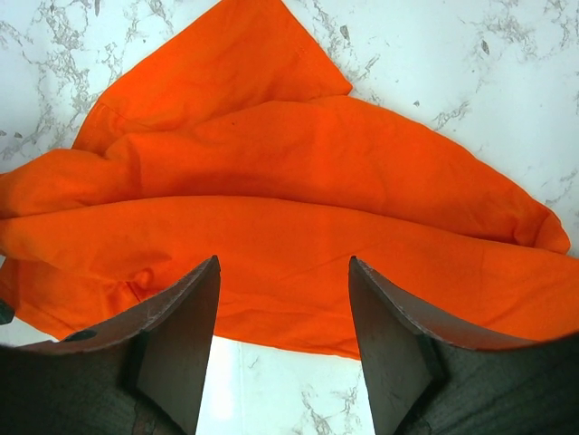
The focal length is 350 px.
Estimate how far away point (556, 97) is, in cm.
31.2
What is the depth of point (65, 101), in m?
0.35
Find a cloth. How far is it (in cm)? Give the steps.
Position in the image: (230, 149)
Opposite edges: (36, 160), (525, 192)
Apparent span = sqrt((525 - 36)^2 + (192 - 160)^2) = 490 px
True span ≈ 41.6 cm
Distance = focal length * true span / apparent span = 350 * 41.6 / 490 = 29.7 cm
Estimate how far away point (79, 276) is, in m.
0.34
